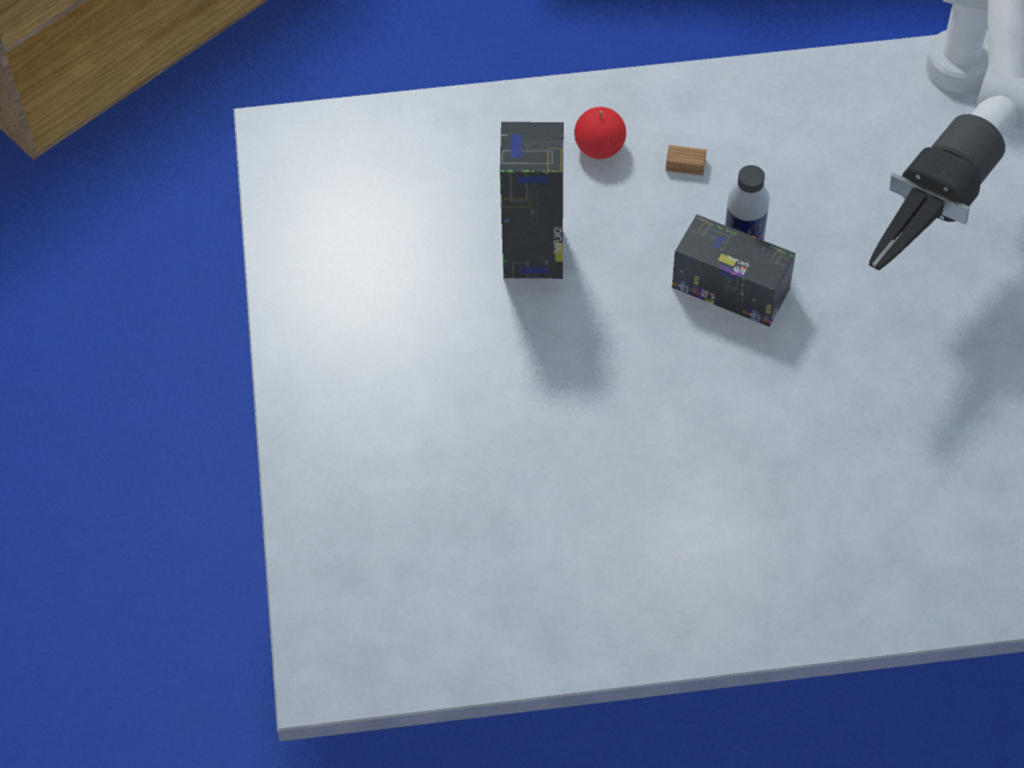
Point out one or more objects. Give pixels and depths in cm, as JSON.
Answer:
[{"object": "box", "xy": [532, 199], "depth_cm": 237.9}]

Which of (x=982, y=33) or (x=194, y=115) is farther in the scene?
(x=194, y=115)

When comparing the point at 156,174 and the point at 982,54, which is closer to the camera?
the point at 982,54

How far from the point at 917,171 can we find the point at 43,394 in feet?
4.853

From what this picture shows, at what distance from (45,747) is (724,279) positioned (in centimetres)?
118.4

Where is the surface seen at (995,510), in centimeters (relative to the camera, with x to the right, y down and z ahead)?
(52.1, 13.6, 233.2)

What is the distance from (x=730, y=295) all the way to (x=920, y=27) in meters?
1.340

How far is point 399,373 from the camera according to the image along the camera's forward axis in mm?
2439

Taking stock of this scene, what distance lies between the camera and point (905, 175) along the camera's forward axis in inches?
93.05

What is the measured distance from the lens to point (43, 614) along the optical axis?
3.055 meters

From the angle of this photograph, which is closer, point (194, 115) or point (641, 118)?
point (641, 118)

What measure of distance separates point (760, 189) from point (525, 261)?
10.99 inches

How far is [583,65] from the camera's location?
3585mm

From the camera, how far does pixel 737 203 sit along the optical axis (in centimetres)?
243.8

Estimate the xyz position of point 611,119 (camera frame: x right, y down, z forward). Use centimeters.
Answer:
(11.8, -31.3, 256.0)

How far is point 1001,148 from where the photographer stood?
7.828ft

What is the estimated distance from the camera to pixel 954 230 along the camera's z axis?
253.4 centimetres

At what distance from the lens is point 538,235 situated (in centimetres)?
243.5
